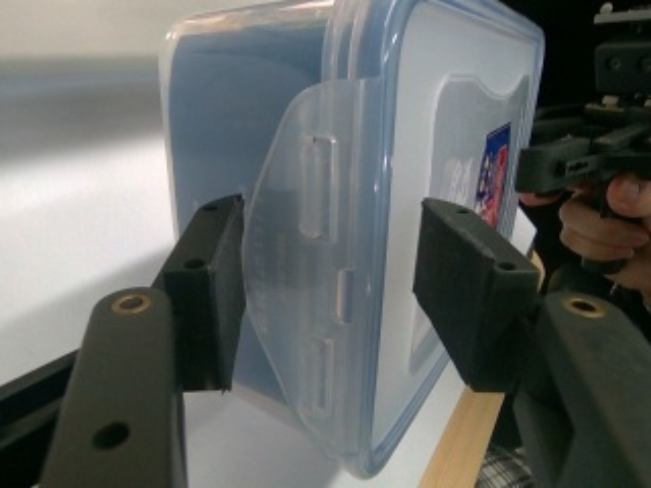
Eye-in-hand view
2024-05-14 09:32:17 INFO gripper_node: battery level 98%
### Please tell me the depth of the frosted lid latch at (304, 265) as seen from the camera.
Approximately 11.8cm.

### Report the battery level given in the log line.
98%

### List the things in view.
plastic container, black gripper fingers, hand, dark device, white surface, wooden edge

### How far away does the point at (232, 401) sit from the point where this was shot?
Approximately 18.0cm.

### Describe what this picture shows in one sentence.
A translucent plastic container with a clip-on lid sits between two black gripper fingers, with a hand and another dark device at the right.

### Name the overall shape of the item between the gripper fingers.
a rectangular box with rounded corners

